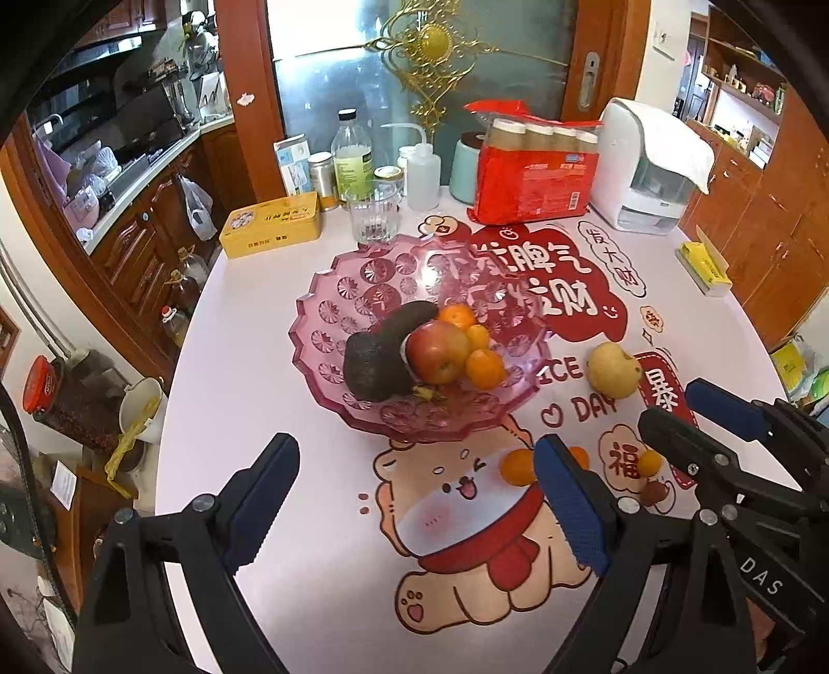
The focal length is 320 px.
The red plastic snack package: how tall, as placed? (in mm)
216

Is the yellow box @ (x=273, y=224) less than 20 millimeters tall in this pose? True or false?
false

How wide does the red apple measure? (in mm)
65

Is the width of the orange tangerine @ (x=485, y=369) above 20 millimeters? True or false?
true

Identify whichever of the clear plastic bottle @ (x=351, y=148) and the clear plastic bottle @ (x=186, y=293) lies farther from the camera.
clear plastic bottle @ (x=186, y=293)

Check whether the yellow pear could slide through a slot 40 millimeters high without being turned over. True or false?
false

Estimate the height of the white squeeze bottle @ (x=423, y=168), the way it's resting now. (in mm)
123

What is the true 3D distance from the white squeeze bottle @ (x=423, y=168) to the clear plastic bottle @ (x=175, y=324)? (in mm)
1276

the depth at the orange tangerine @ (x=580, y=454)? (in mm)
274

